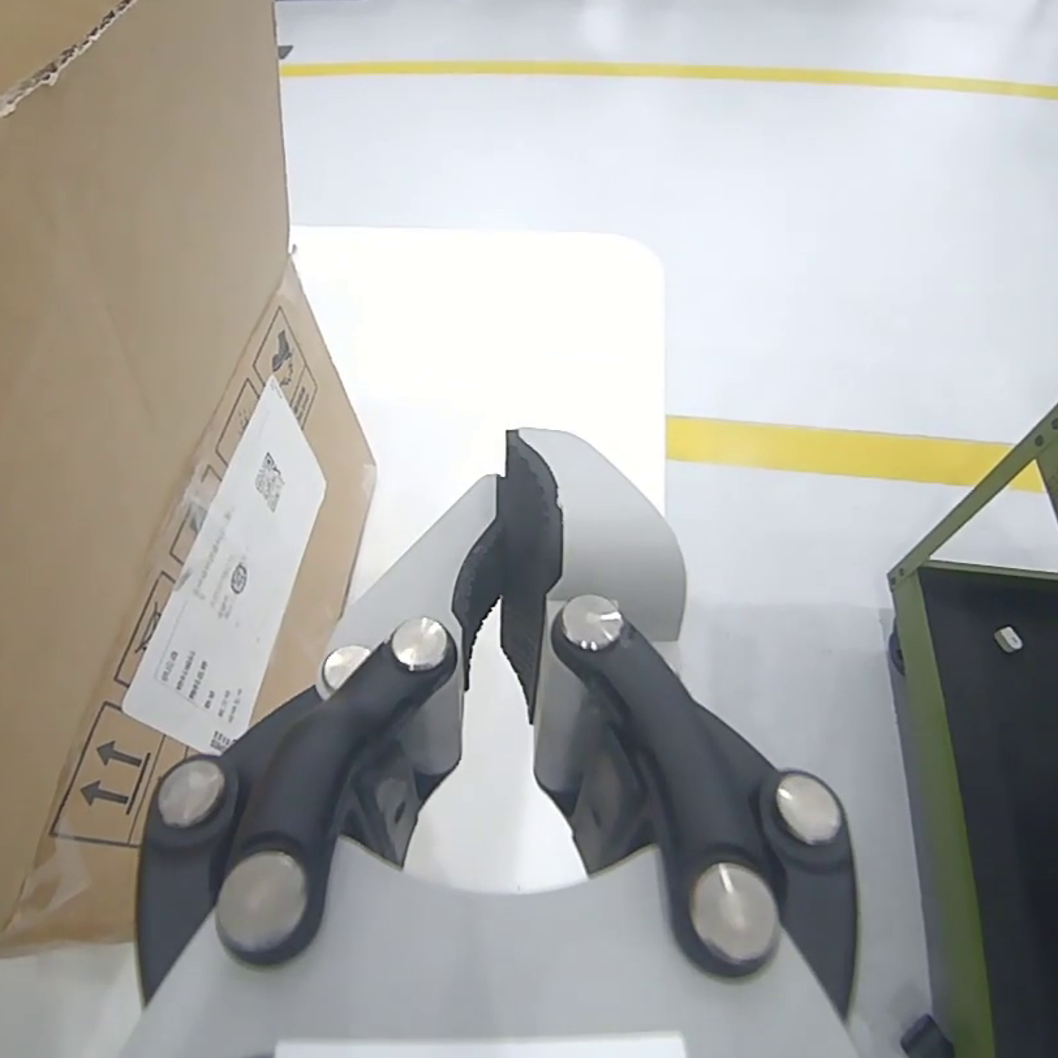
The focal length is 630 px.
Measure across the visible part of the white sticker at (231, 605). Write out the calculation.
True span ≈ 12.8 cm
Edges: (174, 738), (304, 438)
Apparent span = √((304 − 174)² + (738 − 438)²) = 327 px
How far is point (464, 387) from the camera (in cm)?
41.6
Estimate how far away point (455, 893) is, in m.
0.061
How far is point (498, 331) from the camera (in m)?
0.441
